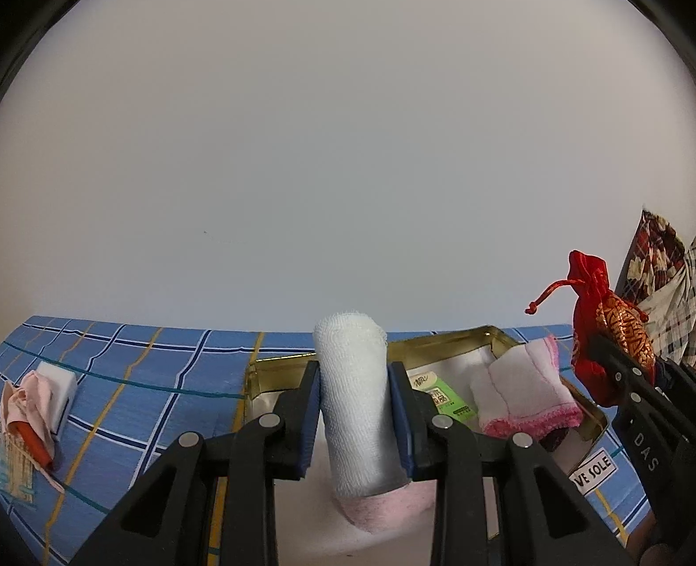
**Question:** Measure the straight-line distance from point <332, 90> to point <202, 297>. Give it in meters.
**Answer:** 0.295 m

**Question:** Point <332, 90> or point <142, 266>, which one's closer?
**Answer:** point <332, 90>

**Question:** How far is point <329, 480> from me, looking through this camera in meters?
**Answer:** 0.153 m

